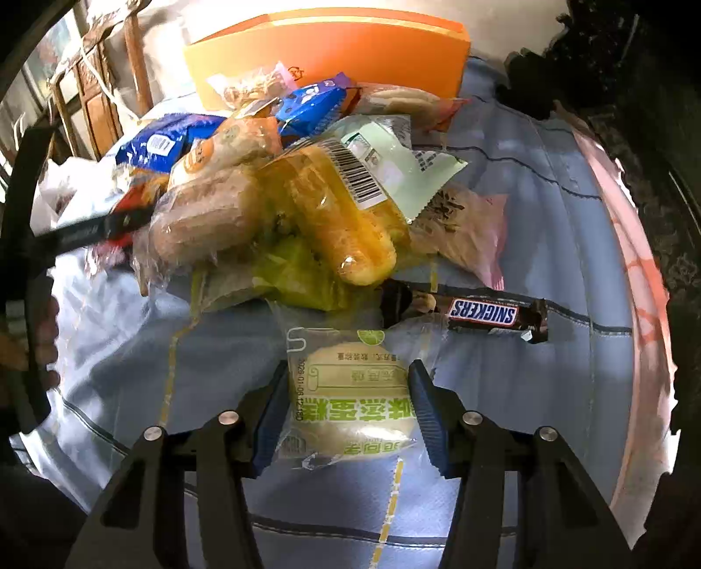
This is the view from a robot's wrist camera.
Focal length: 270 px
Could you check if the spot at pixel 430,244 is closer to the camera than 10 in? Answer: Yes.
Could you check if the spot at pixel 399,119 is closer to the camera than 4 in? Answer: No.
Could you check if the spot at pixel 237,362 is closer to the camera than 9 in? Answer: Yes.
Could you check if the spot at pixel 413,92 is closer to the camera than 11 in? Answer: Yes.
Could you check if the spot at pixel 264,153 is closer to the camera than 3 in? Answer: No.
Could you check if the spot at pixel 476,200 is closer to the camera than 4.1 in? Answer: No.
